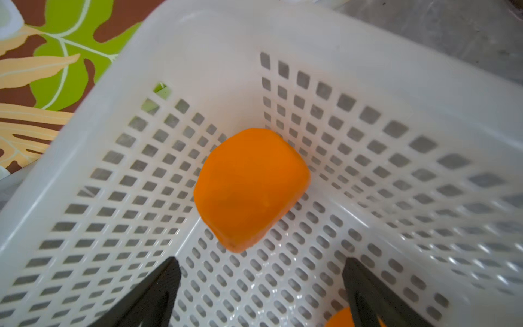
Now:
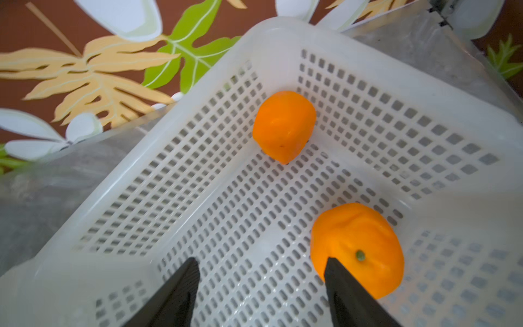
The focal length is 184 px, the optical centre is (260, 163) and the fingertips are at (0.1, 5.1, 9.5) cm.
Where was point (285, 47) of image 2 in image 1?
[228, 48]
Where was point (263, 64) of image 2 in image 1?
[193, 85]
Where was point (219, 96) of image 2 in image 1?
[124, 143]
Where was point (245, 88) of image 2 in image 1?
[170, 129]
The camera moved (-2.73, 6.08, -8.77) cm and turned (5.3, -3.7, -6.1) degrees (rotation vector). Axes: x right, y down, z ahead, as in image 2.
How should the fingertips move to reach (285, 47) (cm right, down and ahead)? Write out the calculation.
Same point in image 1: (228, 48)
Lens distortion: small
Corrected for the turn = (228, 48) rotated by (-5.3, 3.7, 6.1) degrees = (252, 69)
Shift in x = 252 - 285 = -33 px
Pixels from centre = 252 - 260 = -8 px
Depth = (focal length * move right - pixels from centre * move ahead) / shift = (184 * (-2.73) - (-8) * (-8.77)) / (-33) = (-502.32 - 70.16) / (-33) = -572.48 / (-33) = 17.3 cm
Right of the camera ≈ 2.4 cm
Down from the camera ≈ -10.1 cm
Offset = (right, down, depth) - fingertips = (2.4, -10.1, 17.3) - (0.1, 5.1, 9.5) = (2.3, -15.2, 7.8) cm
If I closed now, would that point be between the fingertips? no
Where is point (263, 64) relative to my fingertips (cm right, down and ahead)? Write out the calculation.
Same point in image 1: (193, 85)
Lens distortion: small
Corrected for the turn = (193, 85) rotated by (-5.3, 3.7, 6.1) degrees = (215, 100)
Shift in x = 215 - 263 = -48 px
Pixels from centre = 215 - 260 = -45 px
Depth = (focal length * move right - pixels from centre * move ahead) / shift = (184 * (-2.73) - (-45) * (-8.77)) / (-48) = (-502.32 - 394.65) / (-48) = -896.97 / (-48) = 18.7 cm
Right of the camera ≈ 0.4 cm
Down from the camera ≈ -9.3 cm
Offset = (right, down, depth) - fingertips = (0.4, -9.3, 18.7) - (0.1, 5.1, 9.5) = (0.3, -14.4, 9.2) cm
If I closed now, would that point be between the fingertips? no
